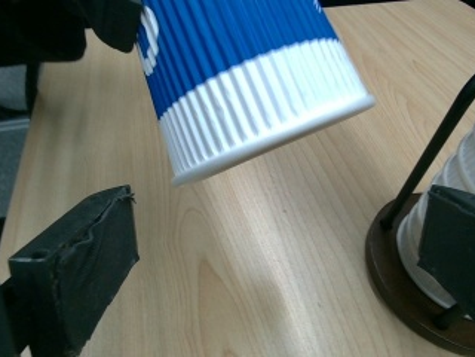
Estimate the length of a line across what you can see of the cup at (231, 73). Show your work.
Physical size ~ 6.2 cm
Opposite edges: (151, 95), (342, 45)
Size in the image = sqrt((342 - 151)**2 + (95 - 45)**2) = 197 px
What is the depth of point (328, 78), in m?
0.089
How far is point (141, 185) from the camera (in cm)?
24.7
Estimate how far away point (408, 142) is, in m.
0.289
